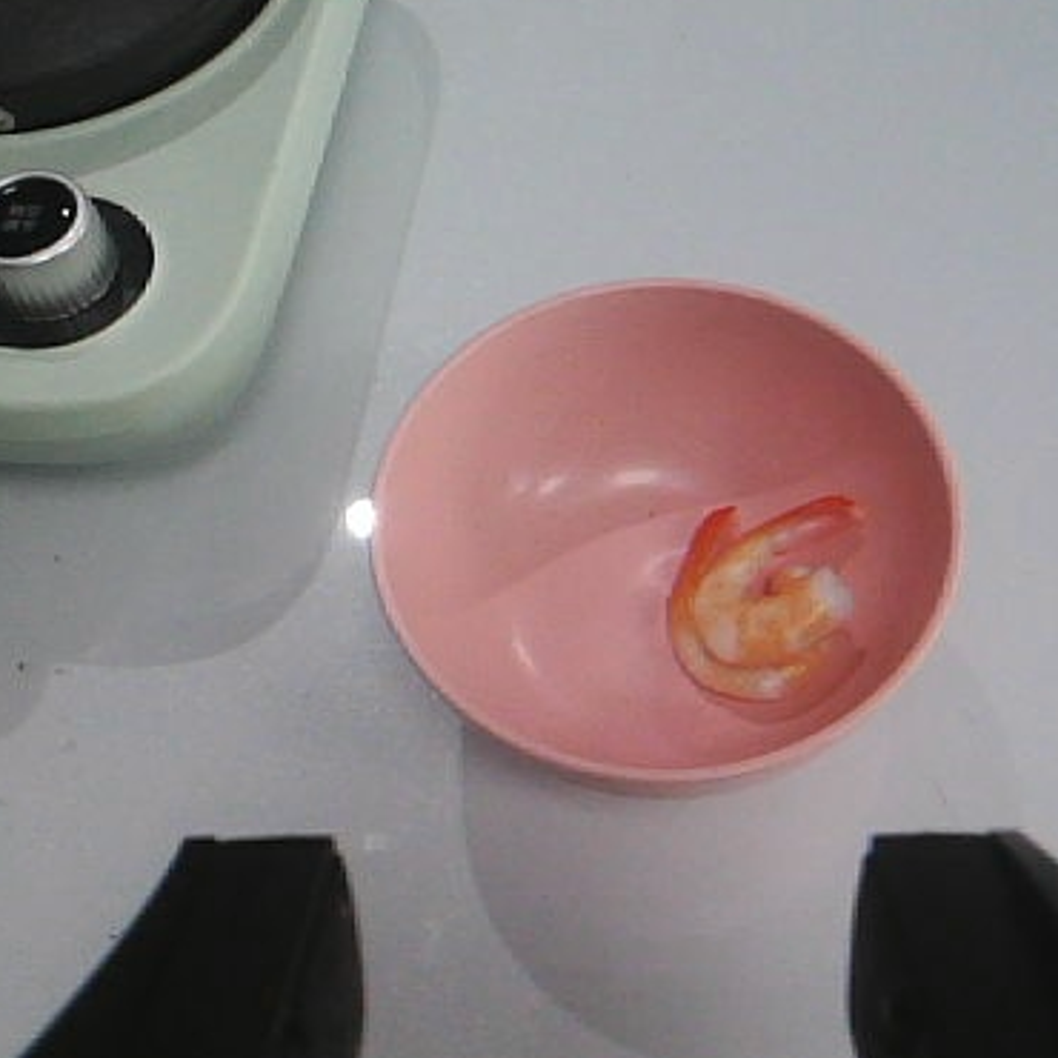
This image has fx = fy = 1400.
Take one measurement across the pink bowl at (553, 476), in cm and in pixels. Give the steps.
Real span ≈ 13.1 cm
Edges: (376, 534), (956, 534)
Span in the image = 956 − 376 = 580 px
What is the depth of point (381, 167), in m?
0.46
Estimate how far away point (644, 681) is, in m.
0.35
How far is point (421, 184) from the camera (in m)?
0.46
